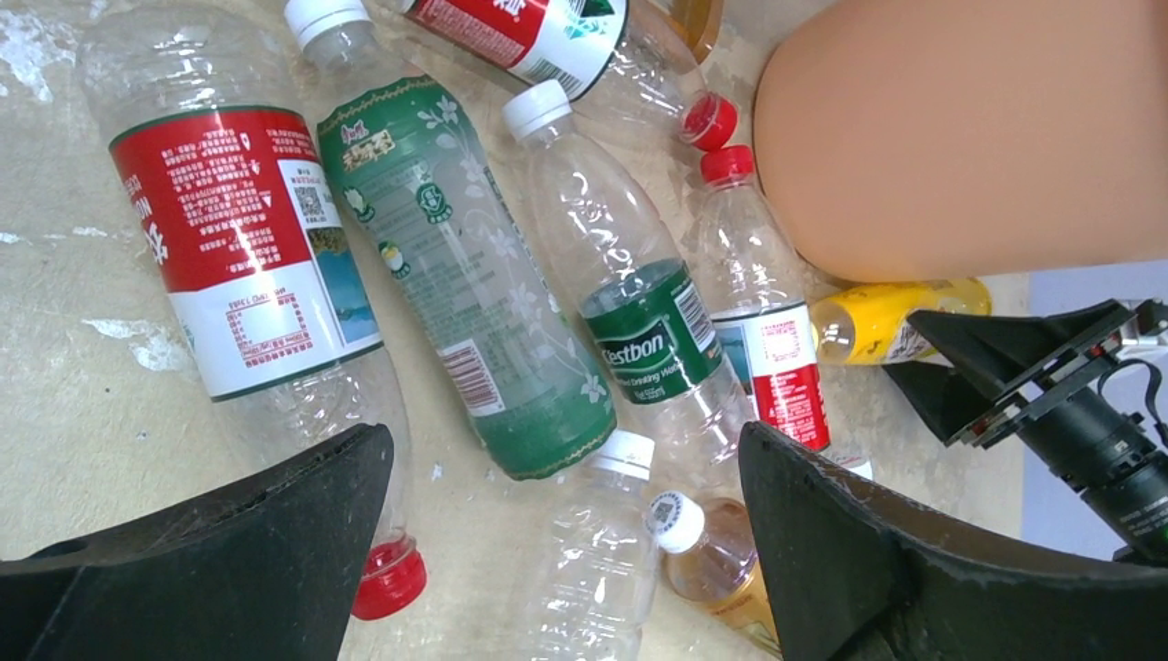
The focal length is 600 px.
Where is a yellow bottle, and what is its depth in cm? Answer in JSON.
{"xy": [865, 336], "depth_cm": 43.3}
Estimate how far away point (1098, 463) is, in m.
0.39
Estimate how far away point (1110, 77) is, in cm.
25.6
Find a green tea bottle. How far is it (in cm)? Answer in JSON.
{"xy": [402, 157], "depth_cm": 22.3}
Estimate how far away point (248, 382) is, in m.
0.20
